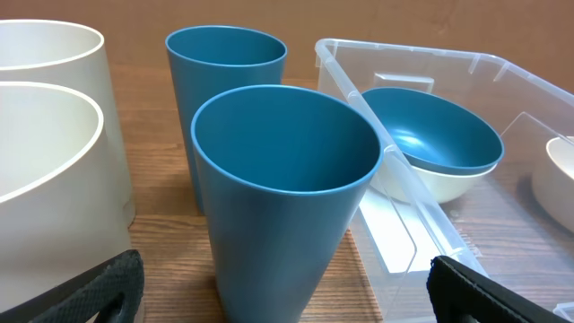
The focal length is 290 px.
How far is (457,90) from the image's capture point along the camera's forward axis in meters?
0.434

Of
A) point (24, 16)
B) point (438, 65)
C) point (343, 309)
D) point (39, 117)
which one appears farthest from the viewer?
point (24, 16)

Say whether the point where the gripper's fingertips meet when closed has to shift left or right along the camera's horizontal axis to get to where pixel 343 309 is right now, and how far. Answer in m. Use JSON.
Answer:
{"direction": "right", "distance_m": 0.046}

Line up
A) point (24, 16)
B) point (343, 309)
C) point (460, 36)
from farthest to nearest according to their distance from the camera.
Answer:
point (460, 36) > point (24, 16) > point (343, 309)

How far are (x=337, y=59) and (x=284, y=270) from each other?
31.0 centimetres

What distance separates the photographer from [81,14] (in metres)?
0.499

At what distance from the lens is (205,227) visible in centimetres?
28.7

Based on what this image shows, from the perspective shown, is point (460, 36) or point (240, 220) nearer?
point (240, 220)

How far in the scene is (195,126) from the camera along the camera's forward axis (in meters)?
0.136

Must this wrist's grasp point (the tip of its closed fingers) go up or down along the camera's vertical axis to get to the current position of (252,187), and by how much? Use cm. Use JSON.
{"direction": "up", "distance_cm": 2.4}

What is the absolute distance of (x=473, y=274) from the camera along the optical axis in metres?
0.078

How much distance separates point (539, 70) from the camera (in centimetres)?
65.0

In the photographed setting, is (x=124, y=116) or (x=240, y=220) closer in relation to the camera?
(x=240, y=220)

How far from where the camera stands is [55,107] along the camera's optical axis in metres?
0.144

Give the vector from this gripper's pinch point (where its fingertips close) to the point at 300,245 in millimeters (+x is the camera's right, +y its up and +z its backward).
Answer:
(6, -4, -37)

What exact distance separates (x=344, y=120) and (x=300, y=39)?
1.439ft

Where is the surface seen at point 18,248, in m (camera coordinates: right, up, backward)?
(-0.090, -0.029, -0.096)

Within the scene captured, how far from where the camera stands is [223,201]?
0.413 feet

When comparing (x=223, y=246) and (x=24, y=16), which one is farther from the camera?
(x=24, y=16)

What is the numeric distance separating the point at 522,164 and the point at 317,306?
1.063 feet

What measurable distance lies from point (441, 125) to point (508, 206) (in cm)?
13.2

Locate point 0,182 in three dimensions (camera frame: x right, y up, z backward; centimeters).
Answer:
(-16.0, -1.1, -16.0)

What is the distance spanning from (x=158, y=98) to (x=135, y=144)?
12.7 cm

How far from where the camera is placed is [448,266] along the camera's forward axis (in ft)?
0.277

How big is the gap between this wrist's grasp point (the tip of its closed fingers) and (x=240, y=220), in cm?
3.8

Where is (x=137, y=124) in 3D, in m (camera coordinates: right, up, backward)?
(-0.212, 0.054, -0.408)

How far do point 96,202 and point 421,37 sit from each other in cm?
63.4
